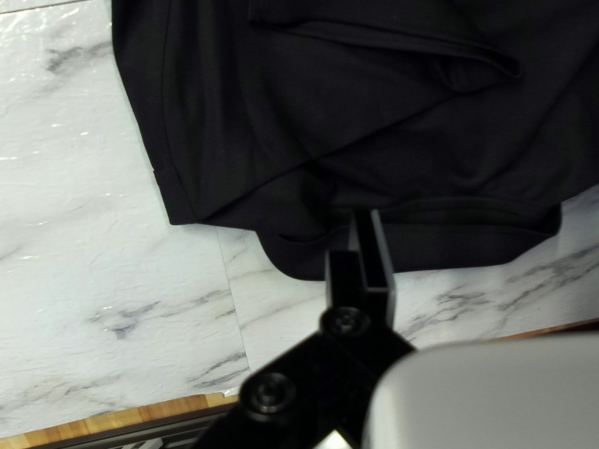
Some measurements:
Query: Which is nearer to the camera, would you say: point (306,229) or point (584,200)? Return JSON.
Result: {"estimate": "point (306,229)"}
Query: Distance, the folded-in sleeve near (376,21) to point (432,324) (centimetres)? Return JSON.
Result: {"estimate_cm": 22.0}
Query: Is point (132,64) or point (432,324) the nearer one? Return JSON.
Result: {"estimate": "point (132,64)"}
Query: What's the z-distance of the folded-in sleeve near (376,21) from the camera (centimetres)? Return JSON.
Result: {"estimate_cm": 27.9}
Query: Looking at this photo, is point (142,389) or point (345,155) farther from where the picture was taken? Return JSON.
Result: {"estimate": "point (142,389)"}
Query: Point (345,155) is how far from point (356,189) (centimetres)? Return JSON.
Result: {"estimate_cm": 2.4}
Query: Less than 80cm between the lens and point (356,189)? Return JSON.
Result: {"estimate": true}
Query: Let me check the distance from point (132,64) to point (306,229). I need it in centimetres. Return JSON.
Result: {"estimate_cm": 13.0}
